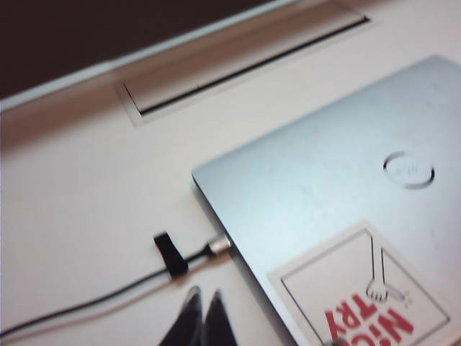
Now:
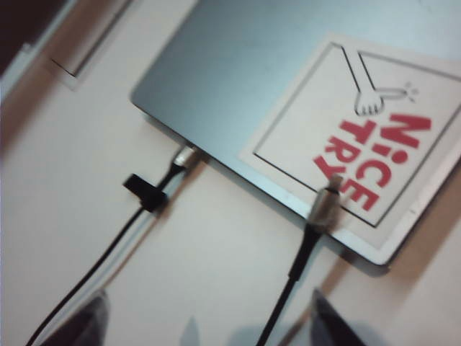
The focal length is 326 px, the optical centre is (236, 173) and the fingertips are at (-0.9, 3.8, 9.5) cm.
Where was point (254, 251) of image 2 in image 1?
out of view
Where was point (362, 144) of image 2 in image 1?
[363, 319]
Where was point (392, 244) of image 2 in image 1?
out of view
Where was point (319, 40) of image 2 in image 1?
[356, 219]
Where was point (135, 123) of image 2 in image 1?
[181, 188]
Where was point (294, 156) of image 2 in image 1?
[312, 301]
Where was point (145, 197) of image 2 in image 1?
[168, 260]
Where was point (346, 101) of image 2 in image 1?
[362, 280]
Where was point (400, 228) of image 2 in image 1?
out of view
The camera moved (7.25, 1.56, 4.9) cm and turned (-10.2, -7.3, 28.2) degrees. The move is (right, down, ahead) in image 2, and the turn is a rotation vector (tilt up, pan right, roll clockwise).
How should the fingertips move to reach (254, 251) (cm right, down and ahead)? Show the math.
Match in image 1: out of view, so can't triangulate
Depth ≈ 18.5 cm
Right of the camera = (x - centre x) × depth / focal length = (254 - 236) × 18.5 / 326 = 1.0 cm
Down from the camera = (y - centre y) × depth / focal length = (251 - 173) × 18.5 / 326 = 4.4 cm
From the fingertips = (right, down, depth) - fingertips = (1.0, 4.4, 18.5) - (-0.9, 3.8, 9.5) = (1.9, 0.6, 9.0) cm
Would the fingertips close on that exact spot? no
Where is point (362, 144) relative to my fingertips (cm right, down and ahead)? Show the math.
Match in image 1: (363, 319)
Lens distortion: small
With the camera's turn undone = (363, 319) rotated by (10.2, 7.3, -28.2) degrees = (448, 176)
Shift in x = 448 - 362 = 86 px
Pixels from centre = 448 - 236 = 212 px
Depth = (focal length × move right - pixels from centre × move ahead) / shift = (326 × 7.25 - 212 × 4.9) / 86 = (2363.5 - 1038.8) / 86 = 1324.7 / 86 = 15.4 cm
Right of the camera = (x - centre x) × depth / focal length = (362 - 236) × 15.4 / 326 = 6.0 cm
Down from the camera = (y - centre y) × depth / focal length = (144 - 173) × 15.4 / 326 = -1.4 cm
From the fingertips = (right, down, depth) - fingertips = (6.0, -1.4, 15.4) - (-0.9, 3.8, 9.5) = (6.9, -5.2, 5.9) cm
Would the fingertips close on that exact spot? no
